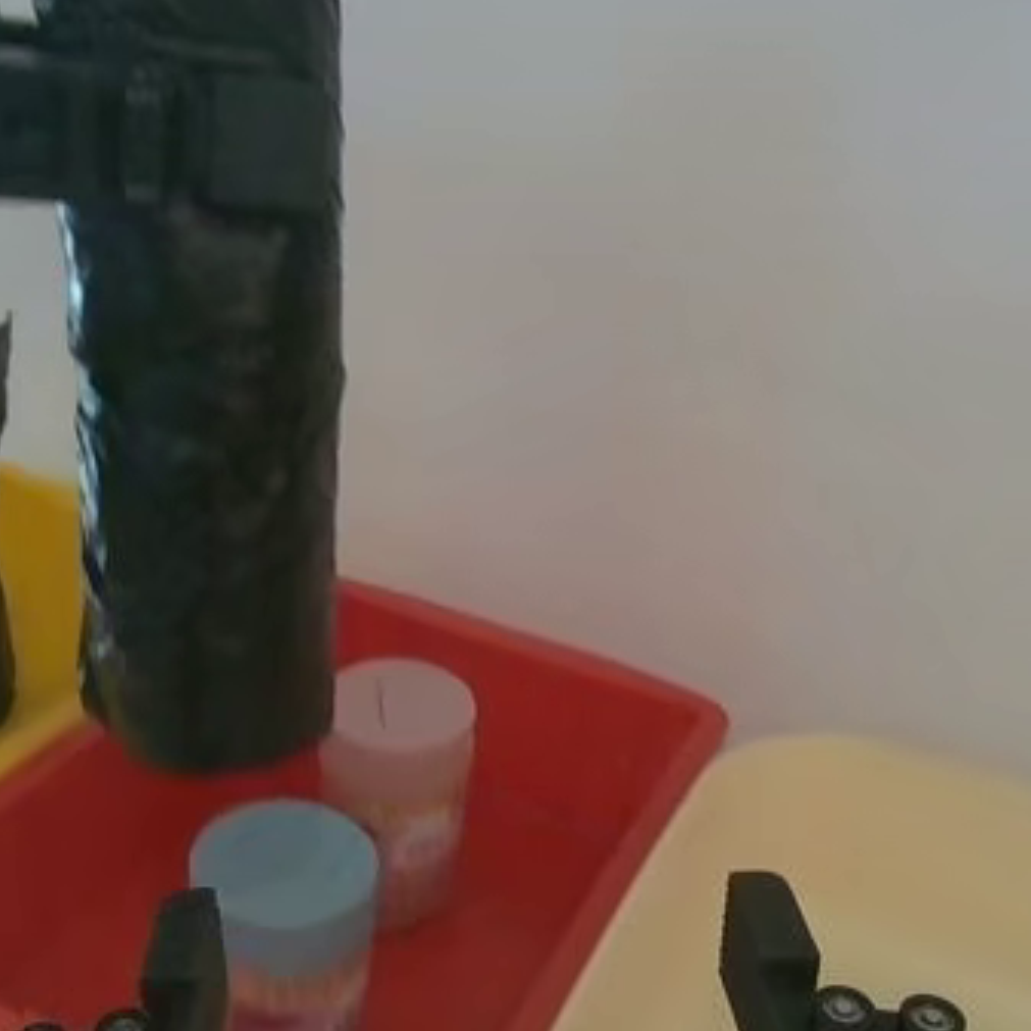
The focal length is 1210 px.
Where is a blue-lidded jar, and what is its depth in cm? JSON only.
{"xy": [289, 867], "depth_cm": 30.1}
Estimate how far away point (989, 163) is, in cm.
35.6
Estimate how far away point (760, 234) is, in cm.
40.7
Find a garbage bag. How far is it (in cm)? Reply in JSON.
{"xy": [203, 307], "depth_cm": 18.9}
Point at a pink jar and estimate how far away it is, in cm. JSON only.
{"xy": [399, 751], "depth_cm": 36.0}
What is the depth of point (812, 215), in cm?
39.4
